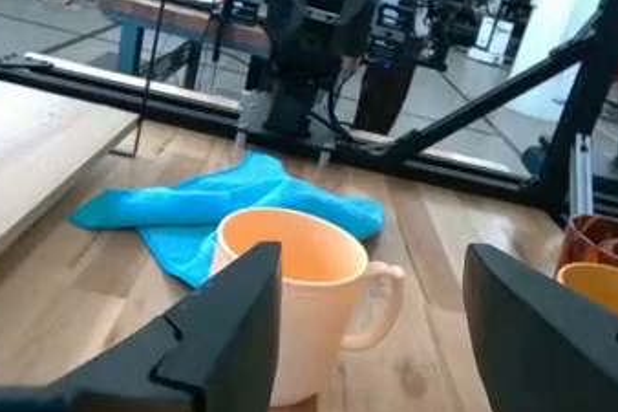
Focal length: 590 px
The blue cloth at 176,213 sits 41.8 cm from the gripper's fingertips.
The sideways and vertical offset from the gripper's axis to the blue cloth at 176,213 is 14.1 cm to the left and 15.0 cm down.
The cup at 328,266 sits 26.4 cm from the gripper's fingertips.
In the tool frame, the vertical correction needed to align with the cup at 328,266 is 12.7 cm down.
